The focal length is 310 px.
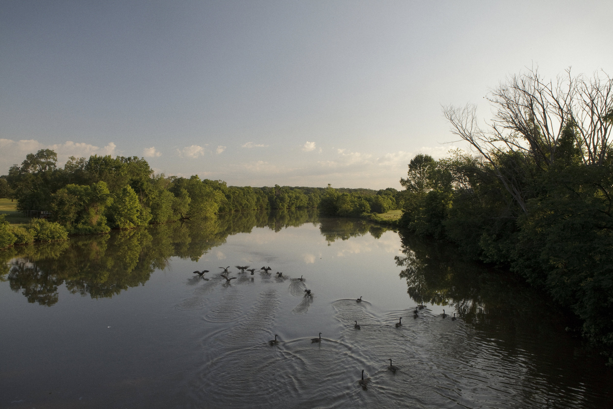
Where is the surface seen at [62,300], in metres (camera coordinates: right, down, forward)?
(-12.98, 5.11, 16.27)

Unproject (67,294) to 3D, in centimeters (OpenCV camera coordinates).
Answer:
(-1359, 509, 1742)

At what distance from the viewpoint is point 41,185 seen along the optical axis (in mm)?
51188

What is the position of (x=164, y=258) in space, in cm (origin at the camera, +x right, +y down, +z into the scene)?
(-1243, 477, 2683)

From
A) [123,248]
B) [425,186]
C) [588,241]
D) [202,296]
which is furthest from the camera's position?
[425,186]

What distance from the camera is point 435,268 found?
978 inches

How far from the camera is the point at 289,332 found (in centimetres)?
1184

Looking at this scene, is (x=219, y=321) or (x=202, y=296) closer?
(x=219, y=321)

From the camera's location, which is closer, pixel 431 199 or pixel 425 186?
pixel 431 199

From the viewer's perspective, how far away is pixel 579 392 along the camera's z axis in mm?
8305

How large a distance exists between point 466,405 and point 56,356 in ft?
42.2

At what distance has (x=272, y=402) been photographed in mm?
7848

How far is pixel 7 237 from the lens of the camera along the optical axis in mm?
29016

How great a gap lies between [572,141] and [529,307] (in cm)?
966

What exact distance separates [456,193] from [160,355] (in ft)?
86.4

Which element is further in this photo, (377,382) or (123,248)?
(123,248)

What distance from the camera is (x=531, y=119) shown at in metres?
18.8

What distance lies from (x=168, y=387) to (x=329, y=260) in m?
19.0

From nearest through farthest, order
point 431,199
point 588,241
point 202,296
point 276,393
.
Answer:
point 276,393, point 588,241, point 202,296, point 431,199

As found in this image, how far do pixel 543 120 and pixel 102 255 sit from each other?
117ft

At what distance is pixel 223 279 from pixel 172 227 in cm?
3766

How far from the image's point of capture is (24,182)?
55.1 m

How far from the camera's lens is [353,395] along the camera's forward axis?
8117 mm
